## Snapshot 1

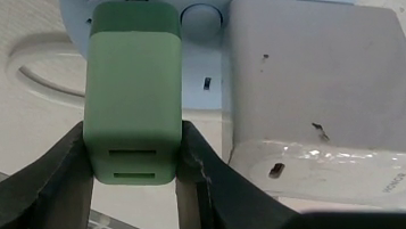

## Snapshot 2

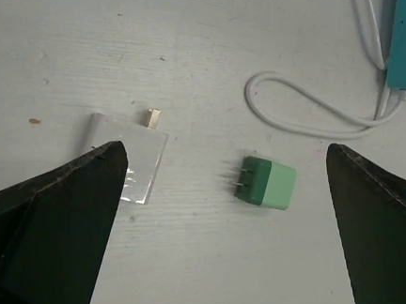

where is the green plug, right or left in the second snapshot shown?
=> Right
